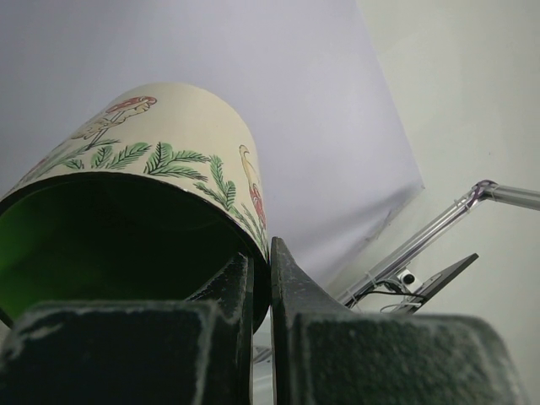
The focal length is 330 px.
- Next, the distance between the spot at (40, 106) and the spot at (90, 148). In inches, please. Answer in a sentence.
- The distance from the spot at (40, 106) to the spot at (90, 148) is 22.9 inches.
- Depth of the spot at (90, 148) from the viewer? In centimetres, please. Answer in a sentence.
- The z-distance from the camera to the spot at (90, 148) is 10.6 centimetres.
